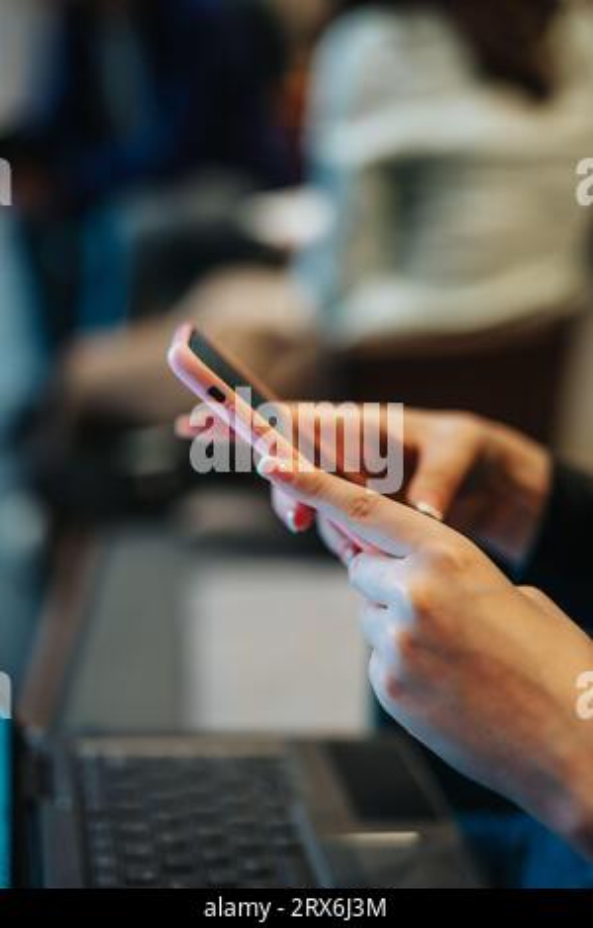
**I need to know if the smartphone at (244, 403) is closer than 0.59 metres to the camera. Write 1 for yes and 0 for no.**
0

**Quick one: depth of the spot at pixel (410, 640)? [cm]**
87.4

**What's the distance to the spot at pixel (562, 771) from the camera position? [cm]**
86.6

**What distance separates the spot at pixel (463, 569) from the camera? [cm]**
88.0

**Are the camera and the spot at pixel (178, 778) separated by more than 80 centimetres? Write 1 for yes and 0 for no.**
1

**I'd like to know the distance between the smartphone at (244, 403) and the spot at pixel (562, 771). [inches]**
8.6

